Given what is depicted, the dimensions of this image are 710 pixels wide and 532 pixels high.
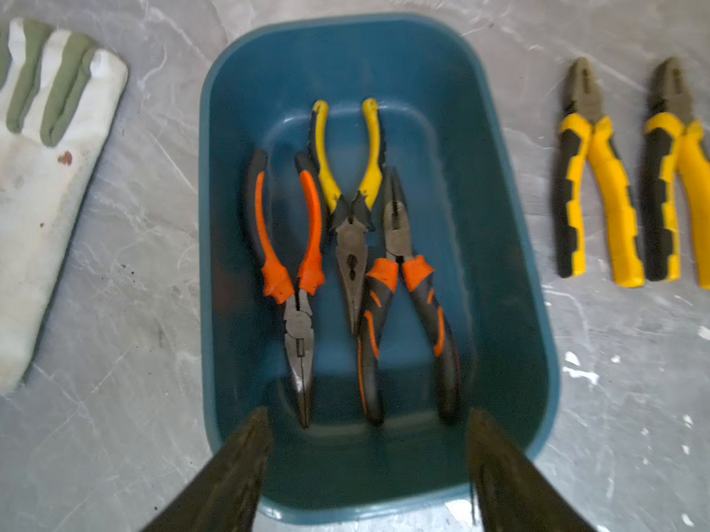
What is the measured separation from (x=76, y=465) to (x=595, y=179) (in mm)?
405

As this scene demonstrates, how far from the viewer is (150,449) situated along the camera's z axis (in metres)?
0.19

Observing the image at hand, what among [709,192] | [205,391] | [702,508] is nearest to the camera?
[205,391]

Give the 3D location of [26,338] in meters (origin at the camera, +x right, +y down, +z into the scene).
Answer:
(-0.212, 0.044, 0.201)

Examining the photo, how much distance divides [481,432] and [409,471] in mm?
87

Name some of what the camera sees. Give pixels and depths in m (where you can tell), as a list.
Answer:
- storage box [466, 152]: 0.189 m
- glove [5, 207]

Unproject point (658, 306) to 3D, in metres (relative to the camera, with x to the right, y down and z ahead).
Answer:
(0.218, 0.027, 0.207)

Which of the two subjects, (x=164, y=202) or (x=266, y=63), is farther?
(x=164, y=202)

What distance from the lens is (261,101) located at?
204 millimetres

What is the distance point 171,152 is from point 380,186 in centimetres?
16.3

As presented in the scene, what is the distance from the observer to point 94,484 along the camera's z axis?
191mm

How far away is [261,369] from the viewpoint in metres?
0.19

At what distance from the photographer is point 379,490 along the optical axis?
0.445 ft

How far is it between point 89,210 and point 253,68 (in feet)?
0.52

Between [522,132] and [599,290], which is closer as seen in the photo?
[599,290]

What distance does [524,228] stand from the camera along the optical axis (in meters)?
0.15

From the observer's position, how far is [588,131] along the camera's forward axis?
215 mm

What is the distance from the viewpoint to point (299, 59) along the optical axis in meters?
0.19
